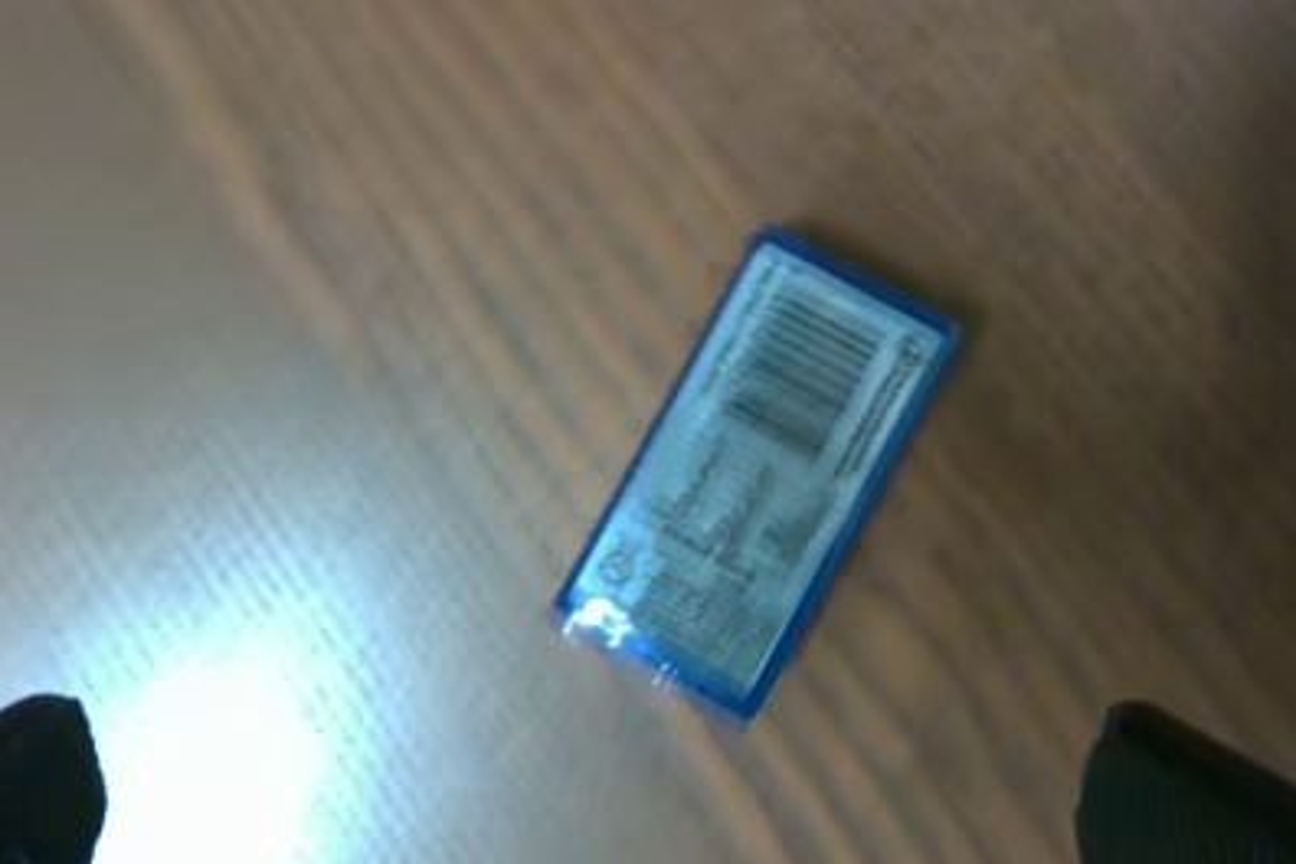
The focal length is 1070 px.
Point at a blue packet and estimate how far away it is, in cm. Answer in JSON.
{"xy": [780, 433], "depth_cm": 18.5}
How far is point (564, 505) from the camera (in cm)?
20.8
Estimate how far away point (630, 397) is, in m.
0.21
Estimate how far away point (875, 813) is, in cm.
19.9
